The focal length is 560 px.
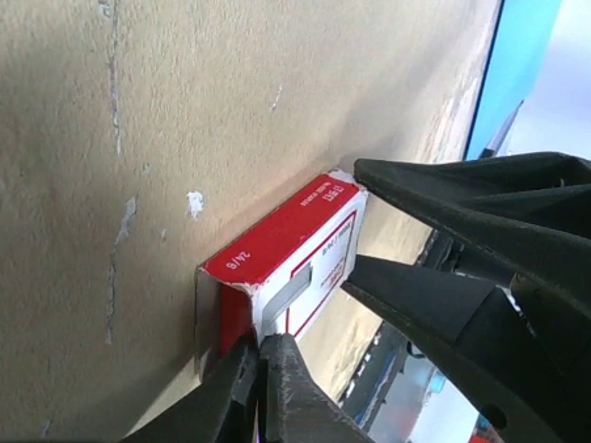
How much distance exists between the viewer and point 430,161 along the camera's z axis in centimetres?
35.1

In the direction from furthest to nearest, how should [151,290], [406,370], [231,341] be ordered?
[406,370], [231,341], [151,290]

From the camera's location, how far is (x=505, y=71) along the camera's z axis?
0.471 metres

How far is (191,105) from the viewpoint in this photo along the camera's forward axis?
11.1 cm

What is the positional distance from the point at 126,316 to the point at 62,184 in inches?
1.43

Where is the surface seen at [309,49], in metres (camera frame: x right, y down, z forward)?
(0.004, -0.045, 0.150)

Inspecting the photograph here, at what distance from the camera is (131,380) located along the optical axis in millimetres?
123

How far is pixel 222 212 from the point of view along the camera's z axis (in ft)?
0.444

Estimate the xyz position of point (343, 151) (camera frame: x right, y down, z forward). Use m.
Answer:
(0.017, -0.024, 0.200)

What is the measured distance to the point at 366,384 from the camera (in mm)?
383

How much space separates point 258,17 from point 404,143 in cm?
16.4

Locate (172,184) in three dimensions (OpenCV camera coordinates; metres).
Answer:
(-0.025, -0.007, 0.114)

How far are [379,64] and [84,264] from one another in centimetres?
13.9

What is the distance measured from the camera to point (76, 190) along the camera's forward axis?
0.297ft

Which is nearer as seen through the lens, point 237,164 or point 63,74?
point 63,74

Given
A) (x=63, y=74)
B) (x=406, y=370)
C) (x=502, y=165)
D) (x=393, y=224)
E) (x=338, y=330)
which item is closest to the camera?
(x=63, y=74)

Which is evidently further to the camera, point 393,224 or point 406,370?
point 406,370

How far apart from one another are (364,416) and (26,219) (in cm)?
36.2

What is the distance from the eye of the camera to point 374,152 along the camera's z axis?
234mm

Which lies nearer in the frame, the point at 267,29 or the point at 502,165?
the point at 267,29

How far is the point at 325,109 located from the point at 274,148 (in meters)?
0.030

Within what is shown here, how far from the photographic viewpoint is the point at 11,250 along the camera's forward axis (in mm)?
82

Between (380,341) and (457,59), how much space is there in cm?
18.8
